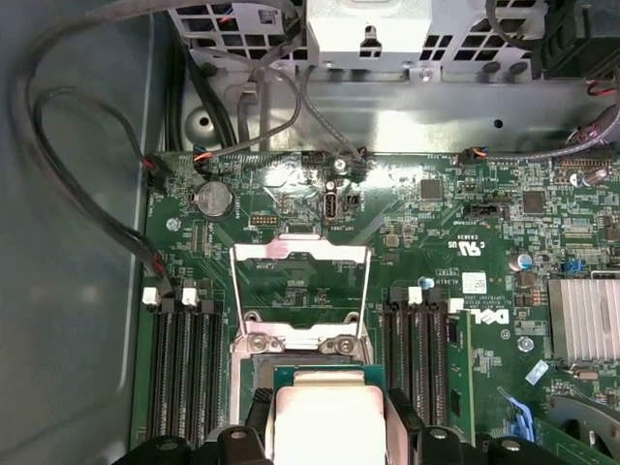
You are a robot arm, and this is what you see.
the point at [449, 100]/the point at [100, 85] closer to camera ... point at [100, 85]
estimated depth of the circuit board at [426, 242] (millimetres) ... 214
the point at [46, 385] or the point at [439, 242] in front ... point at [46, 385]
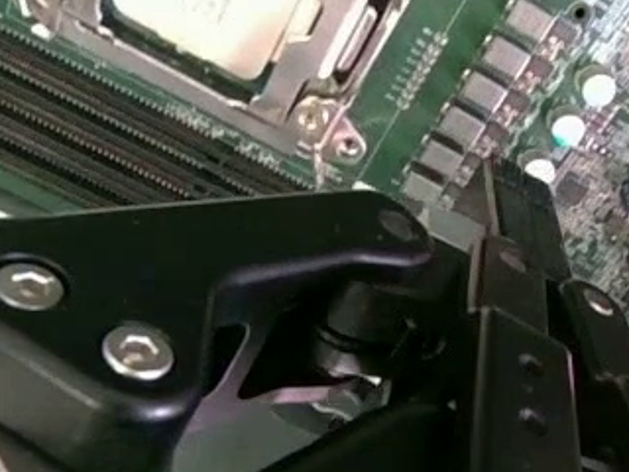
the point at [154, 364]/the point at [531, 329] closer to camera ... point at [154, 364]
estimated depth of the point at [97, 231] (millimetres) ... 90
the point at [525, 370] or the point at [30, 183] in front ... point at [525, 370]
